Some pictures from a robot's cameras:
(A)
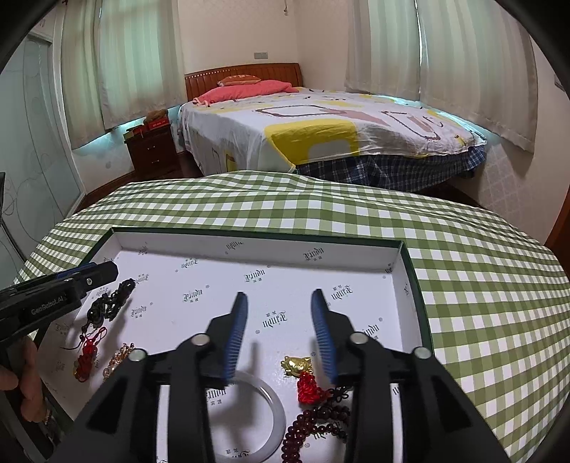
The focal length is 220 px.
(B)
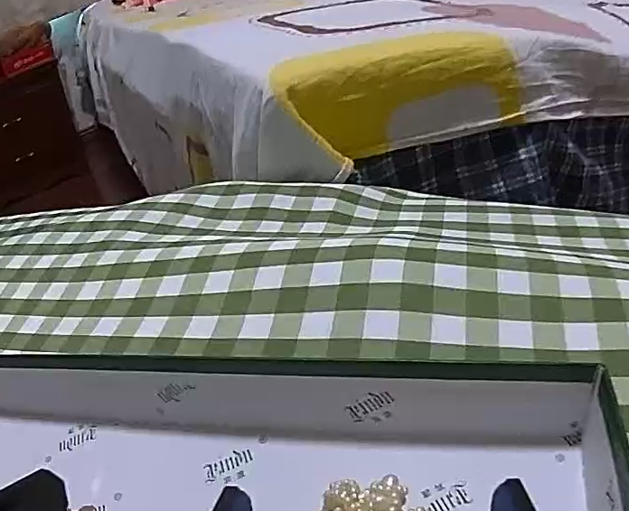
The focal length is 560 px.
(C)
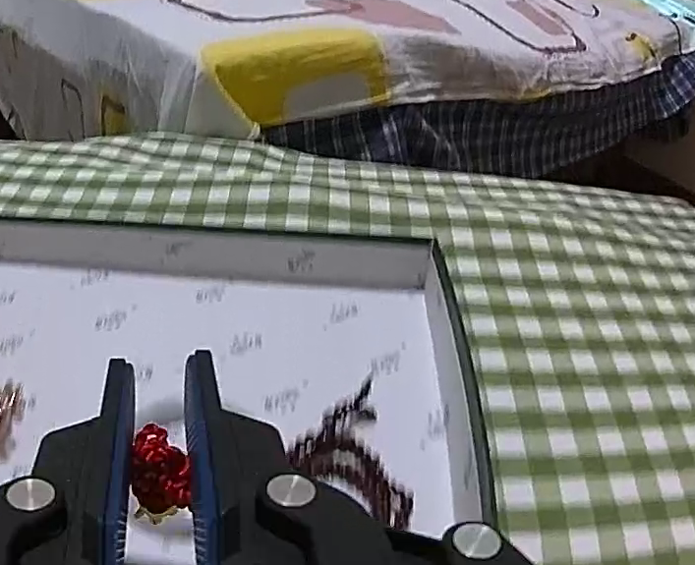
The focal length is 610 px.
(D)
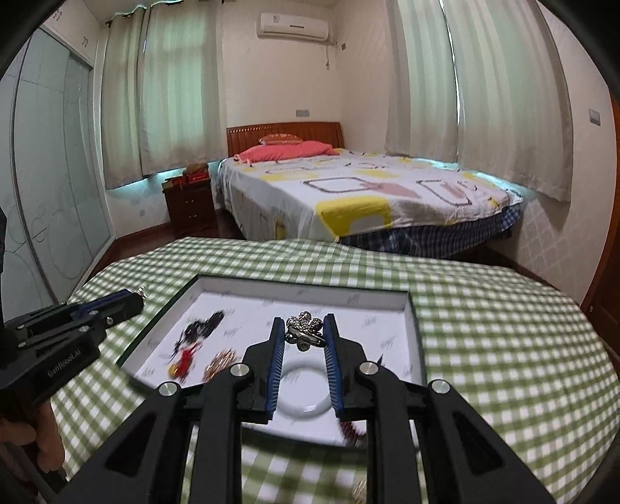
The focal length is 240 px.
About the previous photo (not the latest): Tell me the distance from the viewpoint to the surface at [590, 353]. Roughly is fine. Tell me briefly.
Measured from the camera, the surface at [590, 353] is 33cm away.
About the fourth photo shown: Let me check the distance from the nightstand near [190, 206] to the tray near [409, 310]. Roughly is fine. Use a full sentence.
The direct distance between the nightstand near [190, 206] and the tray near [409, 310] works out to 213cm.
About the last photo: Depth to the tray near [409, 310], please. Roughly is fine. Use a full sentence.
The photo places the tray near [409, 310] at a depth of 28cm.
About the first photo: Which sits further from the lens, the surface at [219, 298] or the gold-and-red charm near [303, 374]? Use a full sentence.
For the gold-and-red charm near [303, 374] versus the surface at [219, 298], the deeper object is the surface at [219, 298].
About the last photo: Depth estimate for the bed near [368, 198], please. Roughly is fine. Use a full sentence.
The camera sees the bed near [368, 198] at a depth of 60cm.
